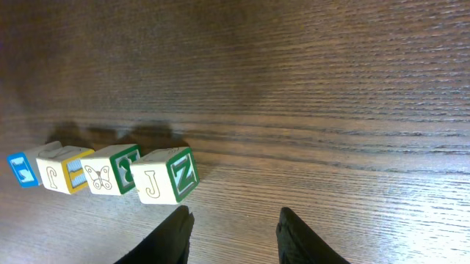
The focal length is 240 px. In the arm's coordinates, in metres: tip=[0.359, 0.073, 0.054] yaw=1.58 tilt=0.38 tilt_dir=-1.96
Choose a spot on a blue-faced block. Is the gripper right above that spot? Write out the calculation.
Blue-faced block: pixel (22, 161)
Going straight down, the gripper lands at: (268, 160)
Gap right in the image ≈ -0.203 m
Gap up in the image ≈ -0.022 m
Image right, in the arm's axes = (cos(yaw), sin(yaw)) = (cos(1.58), sin(1.58)) = (-0.009, 1.000)
Image up, in the arm's axes = (-sin(yaw), cos(yaw)) = (-1.000, -0.009)
Move = gap right × image right + gap up × image up = -0.203 × (-0.009, 1.000) + (-0.022) × (-1.000, -0.009) = (0.024, -0.203) m
New position = tip + move = (0.359, 0.073) + (0.024, -0.203) = (0.383, -0.130) m
Length of the move = √(0.024² + (-0.203)²) = 0.204 m
Lined up (within 0.02 m)? 0.204 ≥ 0.02, so no
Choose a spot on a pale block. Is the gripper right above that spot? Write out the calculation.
Pale block: pixel (62, 174)
Going straight down, the gripper lands at: (268, 160)
Gap right in the image ≈ -0.153 m
Gap up in the image ≈ -0.025 m
Image right, in the arm's axes = (cos(yaw), sin(yaw)) = (cos(1.58), sin(1.58)) = (-0.009, 1.000)
Image up, in the arm's axes = (-sin(yaw), cos(yaw)) = (-1.000, -0.009)
Move = gap right × image right + gap up × image up = -0.153 × (-0.009, 1.000) + (-0.025) × (-1.000, -0.009) = (0.026, -0.153) m
New position = tip + move = (0.359, 0.073) + (0.026, -0.153) = (0.385, -0.080) m
Length of the move = √(0.026² + (-0.153)²) = 0.155 m
Lined up (within 0.02 m)? 0.155 ≥ 0.02, so no
